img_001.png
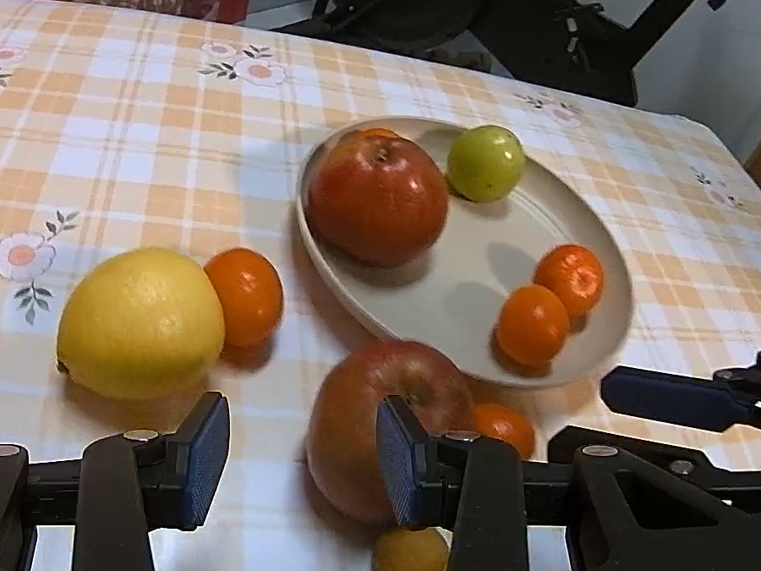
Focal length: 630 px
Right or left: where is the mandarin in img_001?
left
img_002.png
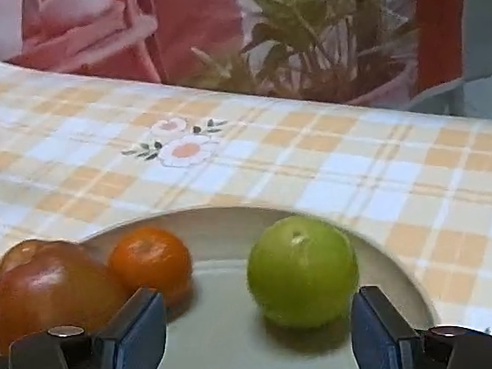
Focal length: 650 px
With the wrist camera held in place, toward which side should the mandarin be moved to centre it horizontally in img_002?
right
